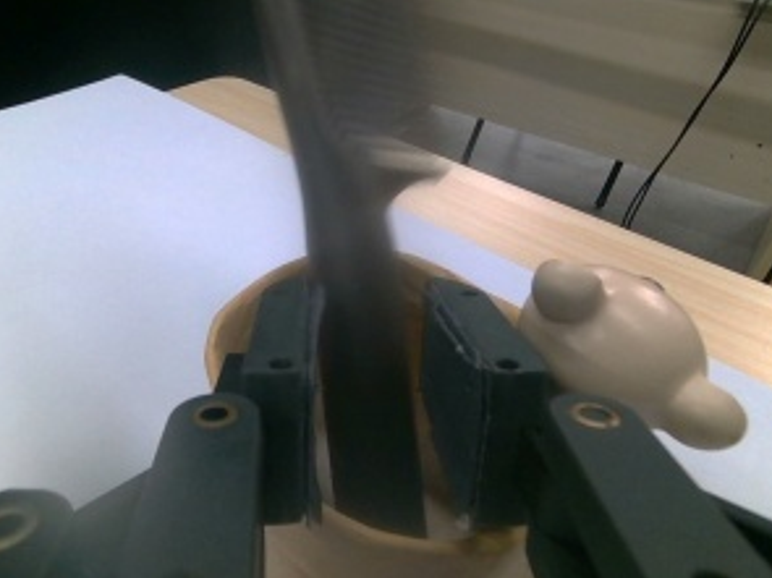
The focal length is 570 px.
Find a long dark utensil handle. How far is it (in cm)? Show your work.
Pixel: (362, 349)
Endpoints: (310, 259), (391, 246)
Apparent span = sqrt((391 - 310)**2 + (259 - 246)**2) = 82 px
Actual span ~ 1.4 cm
Depth = focal length * actual span / apparent span = 570 * 1.4 / 82 = 9.7 cm
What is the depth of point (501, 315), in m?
0.09
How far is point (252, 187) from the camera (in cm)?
31.2
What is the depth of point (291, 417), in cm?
7.4
